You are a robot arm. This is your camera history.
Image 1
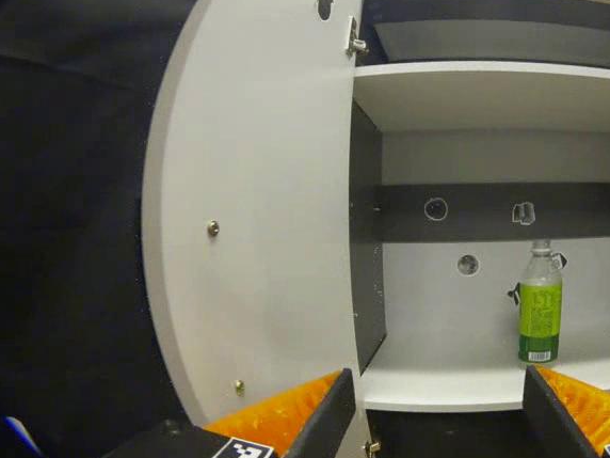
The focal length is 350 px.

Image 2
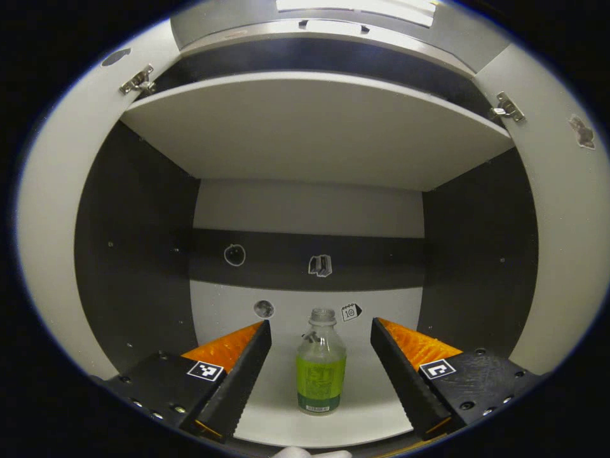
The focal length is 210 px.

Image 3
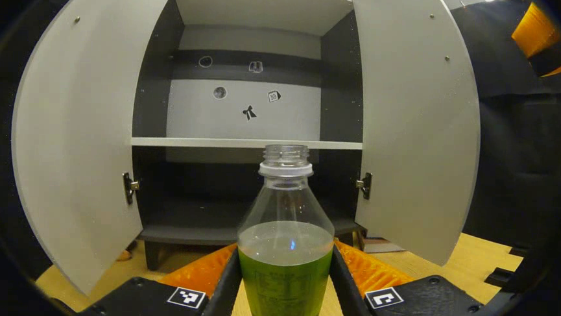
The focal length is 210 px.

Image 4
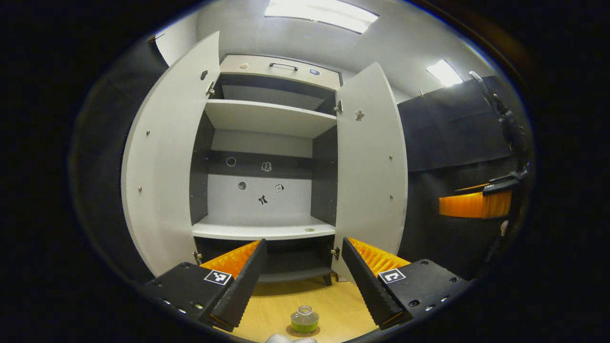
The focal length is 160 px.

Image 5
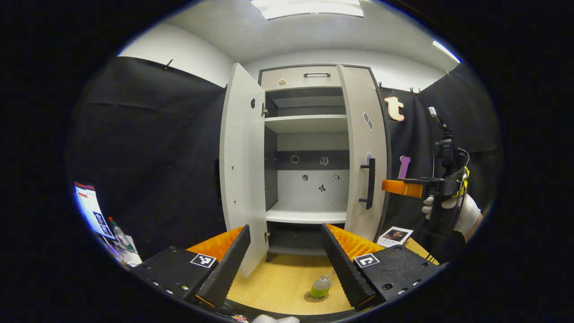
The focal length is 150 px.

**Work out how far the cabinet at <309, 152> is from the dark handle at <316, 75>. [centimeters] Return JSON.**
{"estimate_cm": 44.2}

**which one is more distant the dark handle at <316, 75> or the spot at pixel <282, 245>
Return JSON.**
{"estimate": "spot at pixel <282, 245>"}

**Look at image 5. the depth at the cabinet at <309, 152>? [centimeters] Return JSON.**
{"estimate_cm": 75.9}

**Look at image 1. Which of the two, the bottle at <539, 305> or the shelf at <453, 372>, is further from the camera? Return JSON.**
{"estimate": "shelf"}

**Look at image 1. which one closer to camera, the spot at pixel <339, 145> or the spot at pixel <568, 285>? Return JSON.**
{"estimate": "spot at pixel <339, 145>"}

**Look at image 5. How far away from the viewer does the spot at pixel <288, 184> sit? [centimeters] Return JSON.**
{"estimate_cm": 78.9}

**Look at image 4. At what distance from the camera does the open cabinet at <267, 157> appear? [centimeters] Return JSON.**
{"estimate_cm": 66.3}

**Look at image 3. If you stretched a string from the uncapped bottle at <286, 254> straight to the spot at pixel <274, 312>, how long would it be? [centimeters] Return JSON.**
{"estimate_cm": 6.7}

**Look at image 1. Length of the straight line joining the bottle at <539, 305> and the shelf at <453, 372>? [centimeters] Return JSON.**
{"estimate_cm": 16.2}

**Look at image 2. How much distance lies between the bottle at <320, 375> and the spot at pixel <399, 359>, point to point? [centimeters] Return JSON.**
{"estimate_cm": 13.8}

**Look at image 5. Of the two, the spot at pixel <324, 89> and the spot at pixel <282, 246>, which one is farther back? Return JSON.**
{"estimate": "spot at pixel <282, 246>"}

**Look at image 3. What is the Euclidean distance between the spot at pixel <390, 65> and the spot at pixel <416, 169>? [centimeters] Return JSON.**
{"estimate_cm": 21.4}

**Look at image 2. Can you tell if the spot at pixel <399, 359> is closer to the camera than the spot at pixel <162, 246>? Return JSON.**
{"estimate": true}

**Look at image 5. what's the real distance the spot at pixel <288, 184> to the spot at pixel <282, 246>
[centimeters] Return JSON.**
{"estimate_cm": 37.4}

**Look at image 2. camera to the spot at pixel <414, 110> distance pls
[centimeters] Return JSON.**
{"estimate_cm": 14.7}

